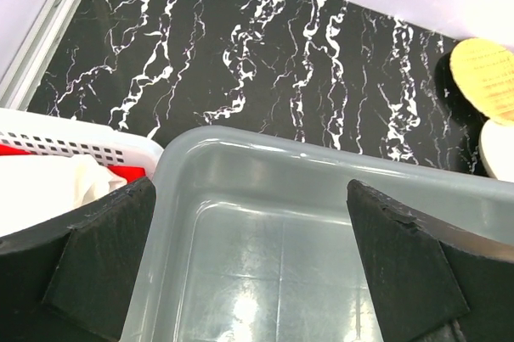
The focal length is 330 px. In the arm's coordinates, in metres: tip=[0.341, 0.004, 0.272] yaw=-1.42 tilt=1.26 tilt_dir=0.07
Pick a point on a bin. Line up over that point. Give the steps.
Bin: pixel (307, 160)
Going straight down, the gripper lands at: (200, 242)
Offset right in the picture ~ 0.079 m
Offset up in the picture ~ 0.061 m
Picture right, in the arm's axes = (cos(yaw), sin(yaw)) = (cos(-1.42), sin(-1.42)) = (0.150, -0.989)
Picture up, in the arm's axes = (-sin(yaw), cos(yaw)) = (0.989, 0.150)
Move = offset right * picture right + offset up * picture up = 0.079 * (0.150, -0.989) + 0.061 * (0.989, 0.150) = (0.072, -0.069) m
New position = tip + move = (0.341, 0.004) + (0.072, -0.069) = (0.413, -0.065) m
Distance to move = sqrt(0.072**2 + (-0.069)**2) = 0.100 m
Lined up already (within 0.02 m)? 0.100 >= 0.02, so no
